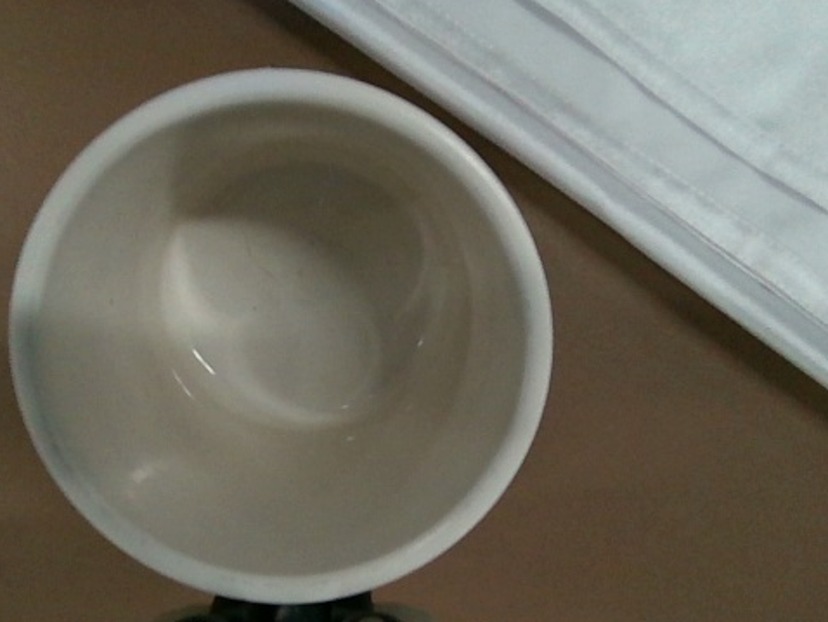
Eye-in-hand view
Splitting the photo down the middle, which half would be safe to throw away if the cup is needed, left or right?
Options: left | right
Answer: right
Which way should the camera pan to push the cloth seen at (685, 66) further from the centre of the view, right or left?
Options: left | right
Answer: left
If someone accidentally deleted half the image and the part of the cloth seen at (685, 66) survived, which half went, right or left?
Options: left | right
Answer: left
